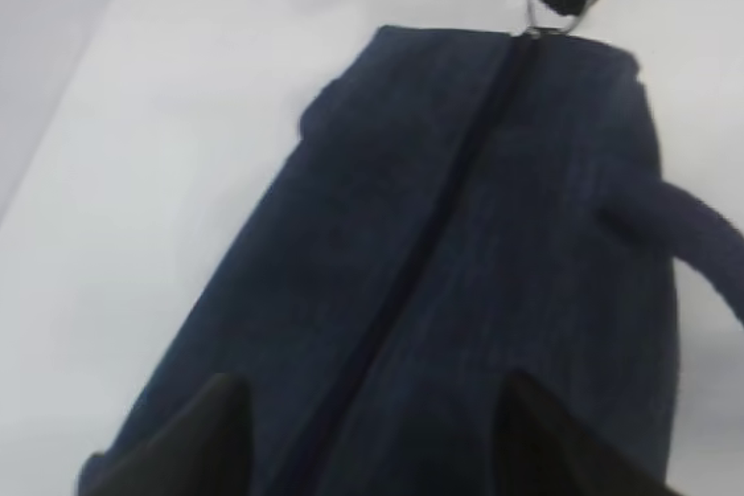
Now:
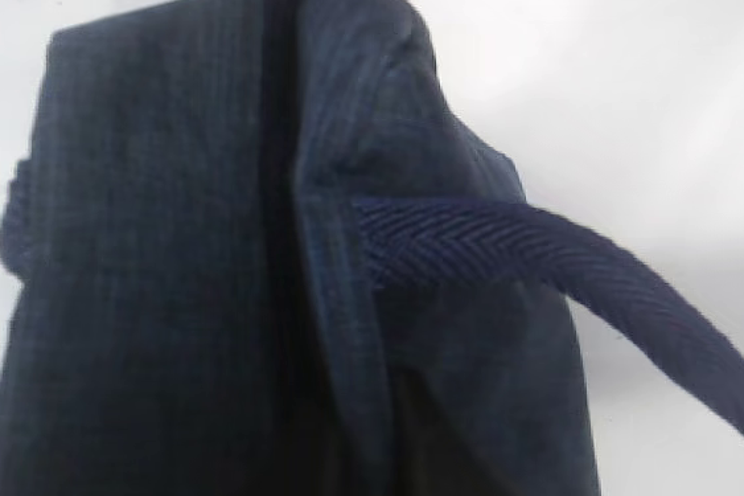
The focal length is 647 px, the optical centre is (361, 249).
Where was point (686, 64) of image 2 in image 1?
out of view
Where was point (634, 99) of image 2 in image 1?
out of view
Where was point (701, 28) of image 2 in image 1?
out of view
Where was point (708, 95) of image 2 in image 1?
out of view
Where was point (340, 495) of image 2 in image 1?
on the gripper
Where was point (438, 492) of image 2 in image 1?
on the gripper
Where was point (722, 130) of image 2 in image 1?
out of view
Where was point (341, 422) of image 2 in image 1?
on the gripper
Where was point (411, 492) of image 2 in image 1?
on the gripper
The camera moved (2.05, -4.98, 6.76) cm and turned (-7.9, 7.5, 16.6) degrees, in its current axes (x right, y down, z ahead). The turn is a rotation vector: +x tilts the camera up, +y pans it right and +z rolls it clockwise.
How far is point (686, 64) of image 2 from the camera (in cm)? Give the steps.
Match in image 1: out of view, so can't triangulate
Depth: about 20.5 cm
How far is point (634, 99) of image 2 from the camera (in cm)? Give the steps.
Match in image 1: out of view, so can't triangulate
Depth: about 20.8 cm
